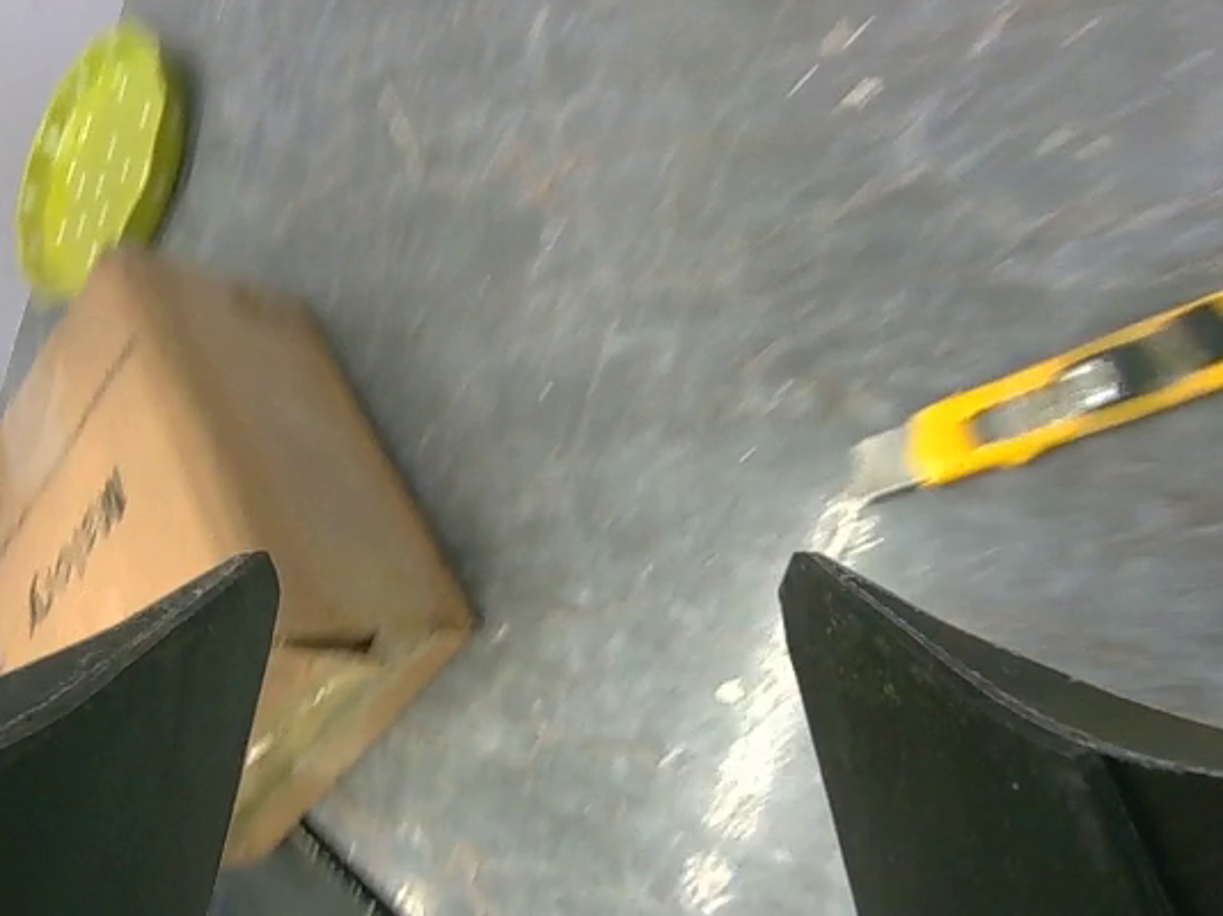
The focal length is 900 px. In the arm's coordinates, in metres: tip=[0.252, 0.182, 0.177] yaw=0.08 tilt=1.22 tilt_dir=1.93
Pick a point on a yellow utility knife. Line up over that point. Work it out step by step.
Yellow utility knife: pixel (1210, 344)
Going straight down, the gripper lands at: (851, 625)
Error right in the image ≈ 0.101 m
Error up in the image ≈ 0.063 m
Image right, in the arm's axes = (cos(yaw), sin(yaw)) = (cos(0.08), sin(0.08)) = (0.997, 0.080)
Image up, in the arm's axes = (-sin(yaw), cos(yaw)) = (-0.080, 0.997)
Move = error right * image right + error up * image up = 0.101 * (0.997, 0.080) + 0.063 * (-0.080, 0.997) = (0.096, 0.071) m
Goal = tip + move = (0.252, 0.182) + (0.096, 0.071) = (0.348, 0.253) m
Distance to move = sqrt(0.096^2 + 0.071^2) = 0.119 m
Lined up to begin with (within 0.02 m)? 0.119 >= 0.02, so no
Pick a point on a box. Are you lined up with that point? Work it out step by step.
Box: pixel (186, 429)
Going straight down, the gripper lands at: (851, 625)
Error right in the image ≈ -0.208 m
Error up in the image ≈ 0.077 m
Image right, in the arm's axes = (cos(yaw), sin(yaw)) = (cos(0.08), sin(0.08)) = (0.997, 0.080)
Image up, in the arm's axes = (-sin(yaw), cos(yaw)) = (-0.080, 0.997)
Move = error right * image right + error up * image up = -0.208 * (0.997, 0.080) + 0.077 * (-0.080, 0.997) = (-0.214, 0.060) m
Goal = tip + move = (0.252, 0.182) + (-0.214, 0.060) = (0.038, 0.242) m
Distance to move = sqrt((-0.214)^2 + 0.060^2) = 0.222 m
Lined up (within 0.02 m)? 0.222 >= 0.02, so no
